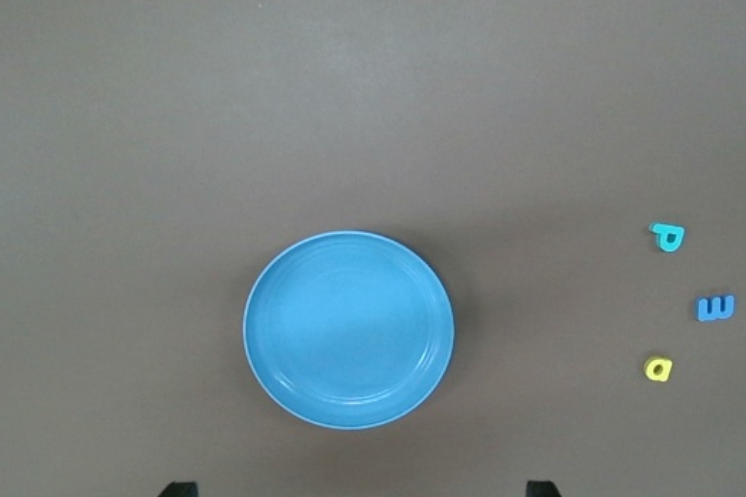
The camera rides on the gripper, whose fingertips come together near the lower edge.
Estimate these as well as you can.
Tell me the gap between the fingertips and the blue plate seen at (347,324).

About 377mm straight-line.

